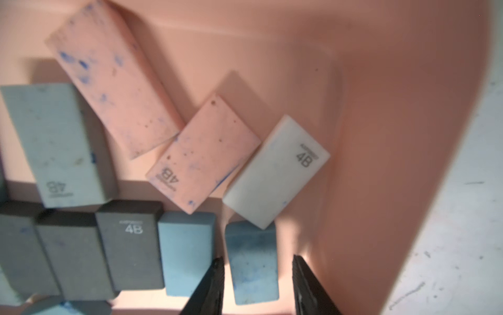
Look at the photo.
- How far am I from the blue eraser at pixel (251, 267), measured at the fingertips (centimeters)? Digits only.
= 0.4
